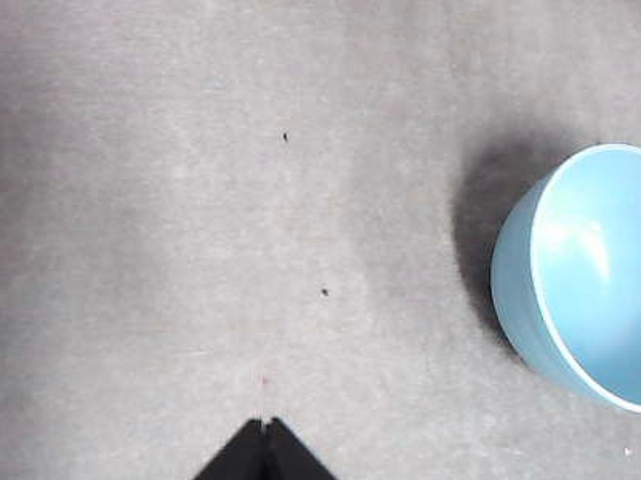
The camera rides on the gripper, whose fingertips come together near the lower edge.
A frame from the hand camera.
The arm's lateral step to align the jaws with the blue bowl at (612,285) is 174 millimeters to the right.
The camera depth at the blue bowl at (612,285) is 367 millimeters.
